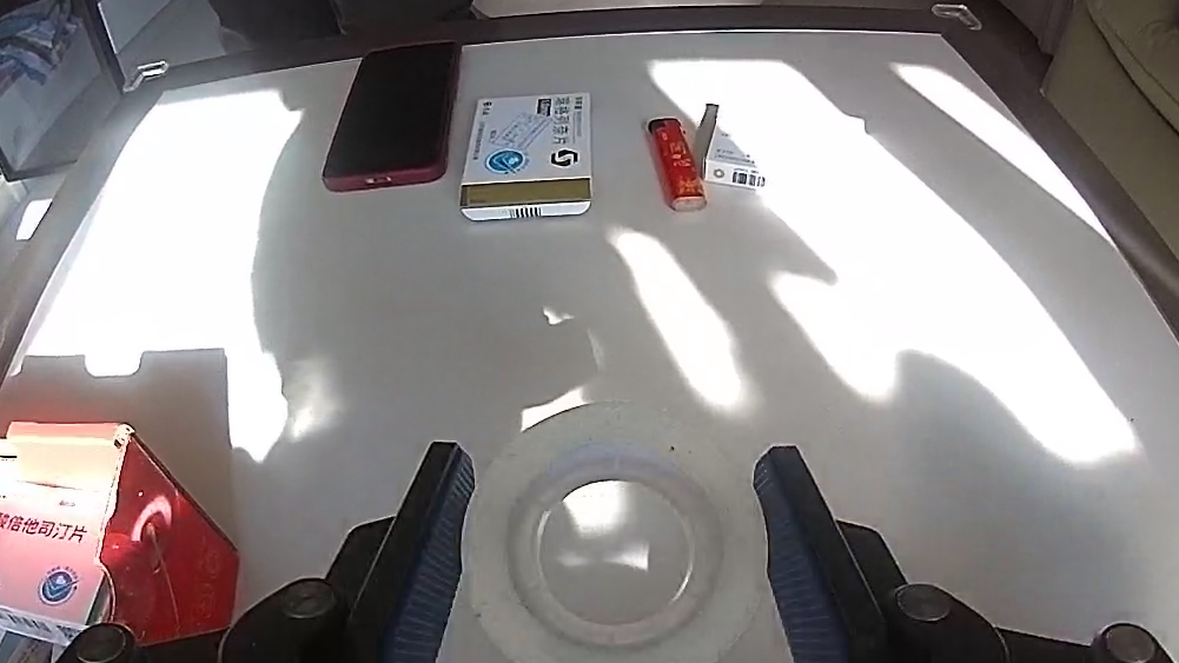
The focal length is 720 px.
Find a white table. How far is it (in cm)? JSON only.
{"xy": [918, 357], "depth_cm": 30.6}
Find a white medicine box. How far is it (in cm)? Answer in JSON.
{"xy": [529, 157], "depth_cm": 38.8}
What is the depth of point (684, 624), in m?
0.10
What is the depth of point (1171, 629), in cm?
20.0
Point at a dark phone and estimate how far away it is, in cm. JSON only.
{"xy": [393, 115], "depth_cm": 43.1}
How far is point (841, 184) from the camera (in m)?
0.39
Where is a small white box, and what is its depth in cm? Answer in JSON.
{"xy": [732, 159], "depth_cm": 38.6}
